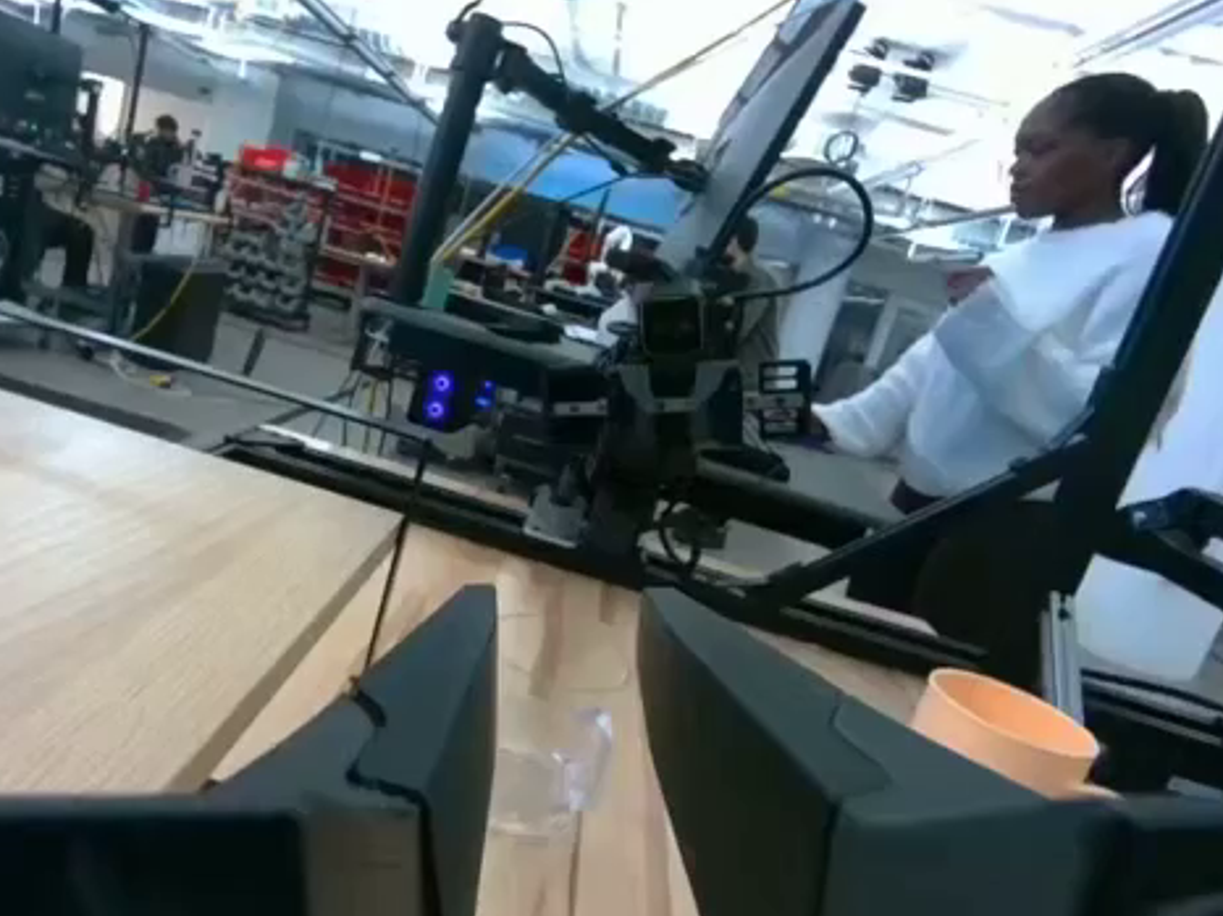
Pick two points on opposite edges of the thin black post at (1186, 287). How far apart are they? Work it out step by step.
Actual span: about 4.5 cm
Opposite edges: (1155, 273), (1212, 299)
Span in the image = sqrt((1212 - 1155)^2 + (299 - 273)^2) = 63 px
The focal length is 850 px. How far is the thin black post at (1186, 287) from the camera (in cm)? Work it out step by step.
Depth = focal length * actual span / span in the image = 850 * 4.5 / 63 = 60.7 cm
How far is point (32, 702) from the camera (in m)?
0.35
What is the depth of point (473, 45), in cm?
105.8
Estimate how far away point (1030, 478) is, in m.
0.71
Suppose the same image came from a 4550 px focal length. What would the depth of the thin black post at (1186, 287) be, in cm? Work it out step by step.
Depth = focal length * actual span / span in the image = 4550 * 4.5 / 63 = 325.0 cm
